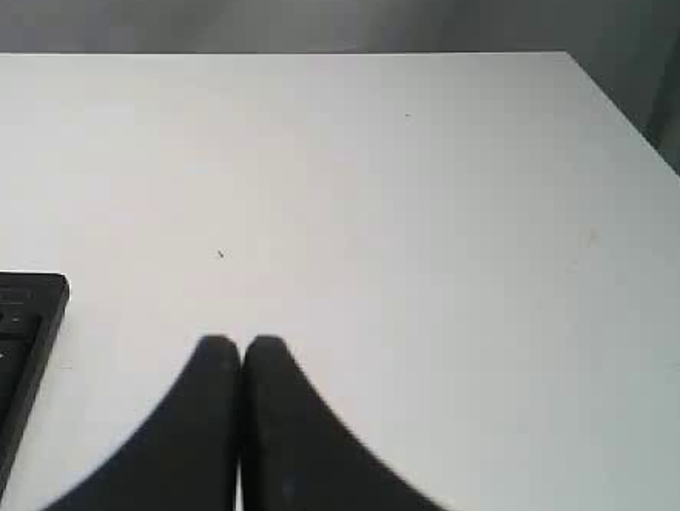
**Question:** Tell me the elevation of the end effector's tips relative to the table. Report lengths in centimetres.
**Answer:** 16.7 cm

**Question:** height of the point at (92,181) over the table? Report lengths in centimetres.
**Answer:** 0.0 cm

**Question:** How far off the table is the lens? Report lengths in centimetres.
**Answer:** 26.3 cm

